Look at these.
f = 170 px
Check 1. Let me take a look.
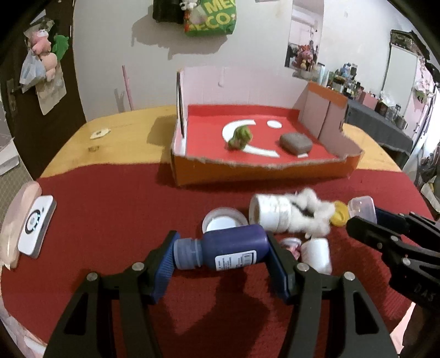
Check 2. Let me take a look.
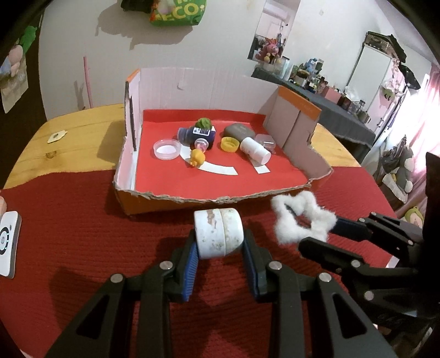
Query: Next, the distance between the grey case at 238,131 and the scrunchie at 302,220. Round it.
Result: around 0.20 m
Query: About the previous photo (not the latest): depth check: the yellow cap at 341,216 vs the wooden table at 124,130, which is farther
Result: the wooden table
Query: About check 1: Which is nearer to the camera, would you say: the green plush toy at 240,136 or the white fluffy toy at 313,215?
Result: the white fluffy toy
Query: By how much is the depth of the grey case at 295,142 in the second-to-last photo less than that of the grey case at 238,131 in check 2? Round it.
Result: 0.04 m
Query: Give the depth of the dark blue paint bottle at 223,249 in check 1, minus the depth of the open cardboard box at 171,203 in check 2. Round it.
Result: -0.05 m
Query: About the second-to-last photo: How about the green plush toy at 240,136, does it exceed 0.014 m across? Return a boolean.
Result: true
